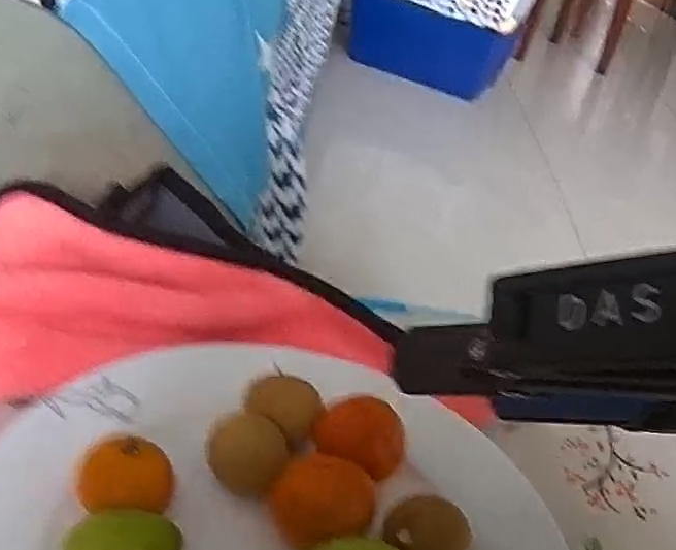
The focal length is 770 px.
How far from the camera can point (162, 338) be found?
30.4 centimetres

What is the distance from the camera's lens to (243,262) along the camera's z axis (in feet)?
1.059

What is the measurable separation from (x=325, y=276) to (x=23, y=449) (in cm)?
79.1

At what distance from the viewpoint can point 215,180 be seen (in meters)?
0.369

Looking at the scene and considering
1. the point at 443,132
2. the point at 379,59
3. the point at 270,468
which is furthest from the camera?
the point at 379,59

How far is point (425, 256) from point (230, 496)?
34.85 inches

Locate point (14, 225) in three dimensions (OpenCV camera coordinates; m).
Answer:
(-0.135, -0.024, 0.305)

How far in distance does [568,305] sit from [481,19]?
1.633 m

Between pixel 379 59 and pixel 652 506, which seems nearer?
pixel 652 506

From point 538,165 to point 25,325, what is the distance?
1.381 meters

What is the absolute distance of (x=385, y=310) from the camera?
0.384m

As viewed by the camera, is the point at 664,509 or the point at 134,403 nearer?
the point at 134,403

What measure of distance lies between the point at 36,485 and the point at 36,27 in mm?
207

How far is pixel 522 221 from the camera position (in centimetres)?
129.2

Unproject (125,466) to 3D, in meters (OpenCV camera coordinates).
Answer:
(-0.066, 0.058, 0.226)

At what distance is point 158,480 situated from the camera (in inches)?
9.03

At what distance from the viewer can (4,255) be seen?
0.305 m

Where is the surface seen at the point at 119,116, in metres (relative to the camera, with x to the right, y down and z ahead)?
(-0.100, -0.076, 0.344)

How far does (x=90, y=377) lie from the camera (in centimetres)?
27.5

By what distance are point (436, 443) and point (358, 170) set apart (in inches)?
41.71

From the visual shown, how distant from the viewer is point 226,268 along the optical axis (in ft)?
1.047

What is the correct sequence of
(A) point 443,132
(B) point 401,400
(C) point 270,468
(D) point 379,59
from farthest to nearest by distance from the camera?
1. (D) point 379,59
2. (A) point 443,132
3. (B) point 401,400
4. (C) point 270,468

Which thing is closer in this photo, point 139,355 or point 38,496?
point 38,496
